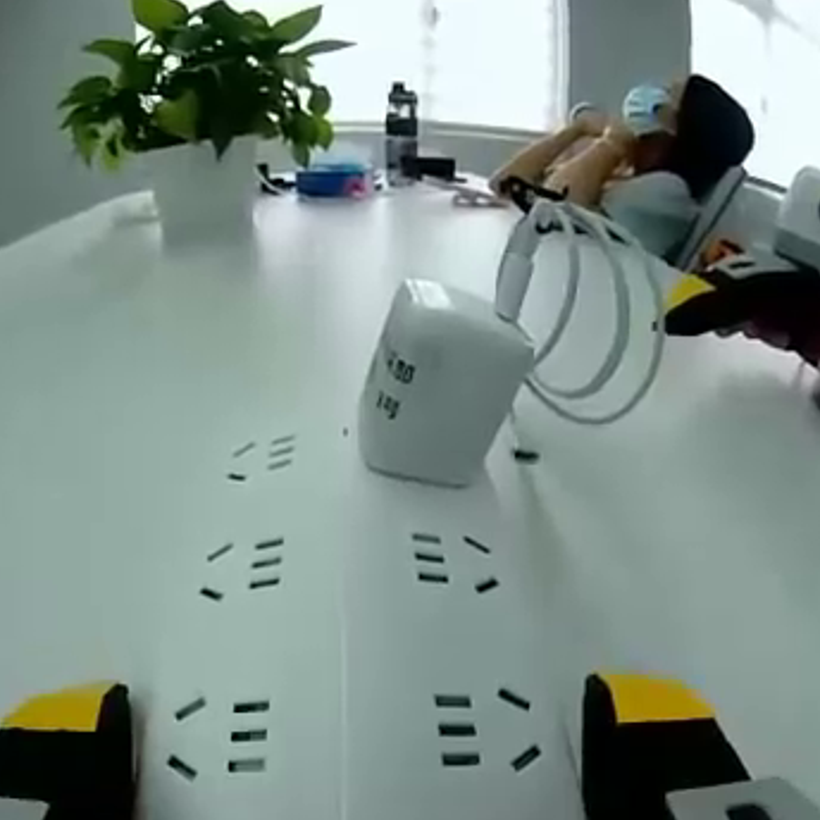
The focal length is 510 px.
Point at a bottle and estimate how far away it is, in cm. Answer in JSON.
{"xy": [401, 122], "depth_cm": 91.3}
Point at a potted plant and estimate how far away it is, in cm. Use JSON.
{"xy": [220, 75], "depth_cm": 44.5}
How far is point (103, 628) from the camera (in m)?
0.136
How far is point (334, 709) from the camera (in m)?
0.085
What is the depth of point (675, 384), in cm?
25.4
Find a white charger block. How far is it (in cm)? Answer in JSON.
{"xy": [449, 368], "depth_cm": 12.8}
